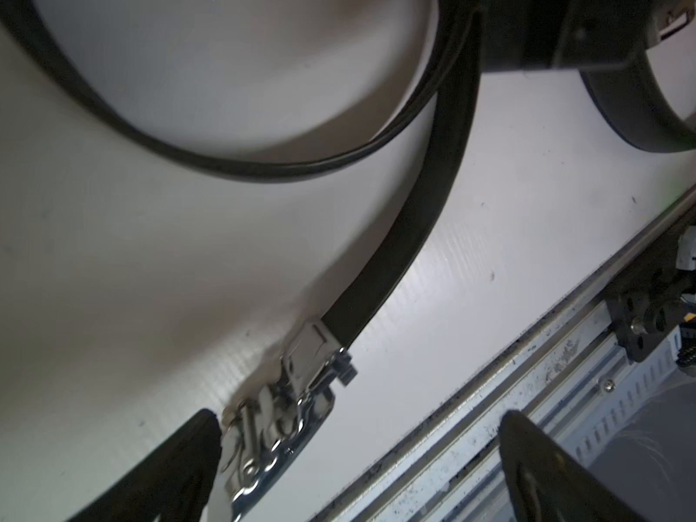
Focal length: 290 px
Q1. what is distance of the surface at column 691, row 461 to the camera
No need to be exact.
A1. 28 centimeters

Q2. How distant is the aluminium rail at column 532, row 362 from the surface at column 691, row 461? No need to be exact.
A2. 26 centimeters

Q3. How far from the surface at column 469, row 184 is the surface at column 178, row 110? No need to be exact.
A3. 15 centimeters

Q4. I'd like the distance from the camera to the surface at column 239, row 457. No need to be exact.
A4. 14 centimeters

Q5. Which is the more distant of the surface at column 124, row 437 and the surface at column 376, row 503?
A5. The surface at column 376, row 503

